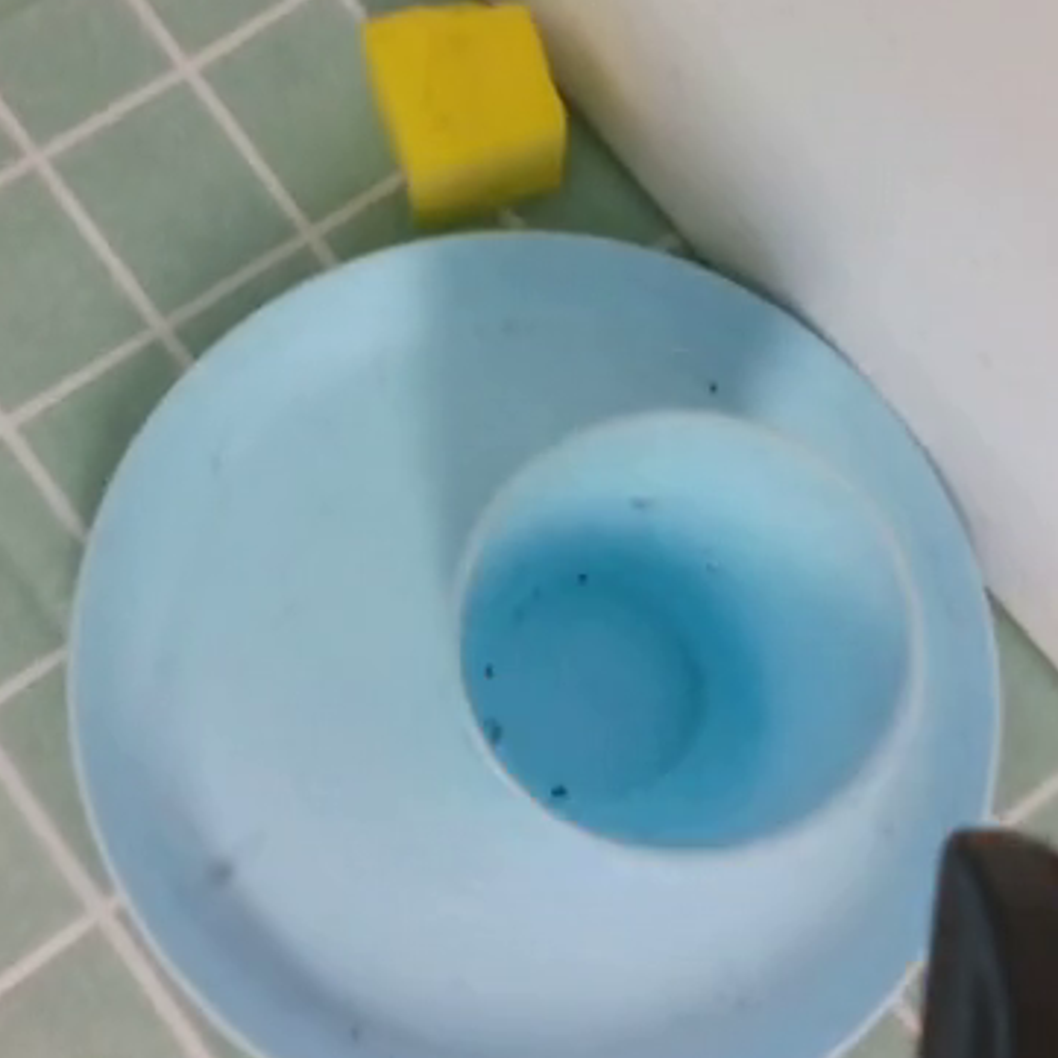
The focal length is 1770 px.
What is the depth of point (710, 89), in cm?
36.3
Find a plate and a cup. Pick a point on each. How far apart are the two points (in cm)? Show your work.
Plate: pixel (265, 681), depth ≈ 38.1 cm
Cup: pixel (687, 637), depth ≈ 37.9 cm
Difference across the image ≈ 9.1 cm
Depth difference = 38.1 − 37.9 = 0.2 cm
Total distance = √(difference across the image² + depth difference²) = √(9.1² + 0.2²) = 9.1 cm
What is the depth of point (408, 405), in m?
0.40
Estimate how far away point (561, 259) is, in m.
0.41
